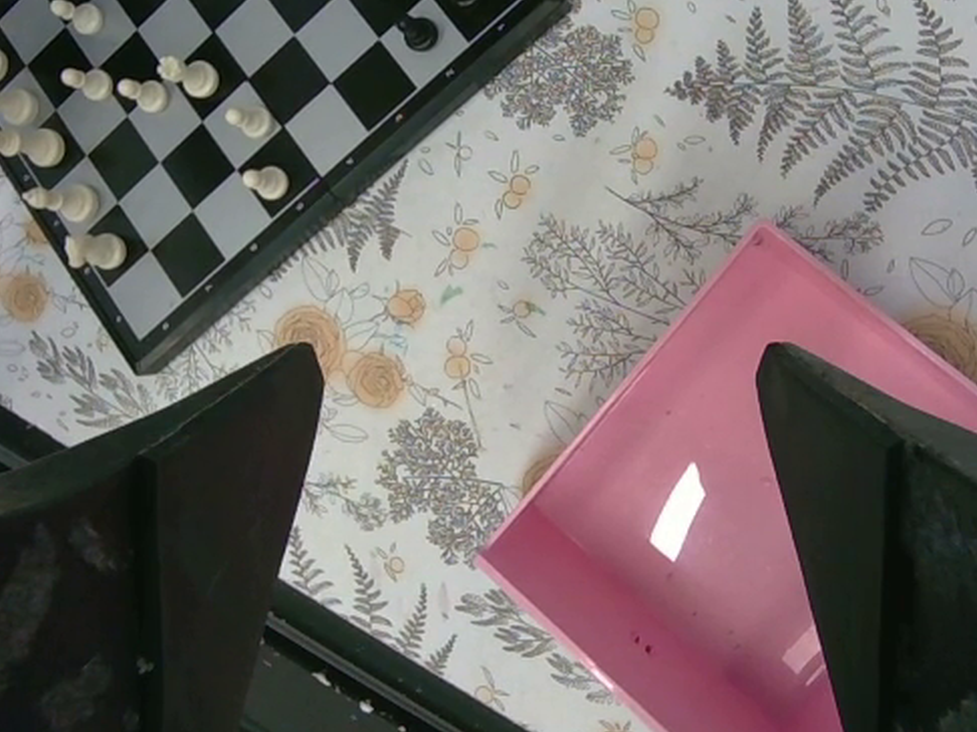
A crop window starts centred on the image; to move it farther from the tiny cream-white pawn located at <268, 181>, should it slide right or left?
a. right
b. left
Answer: a.
Should someone behind the camera, looking the same way, grab the tiny cream-white pawn located at <268, 181> with their right or left hand if they want to reach across their body?
a. right
b. left
Answer: a.
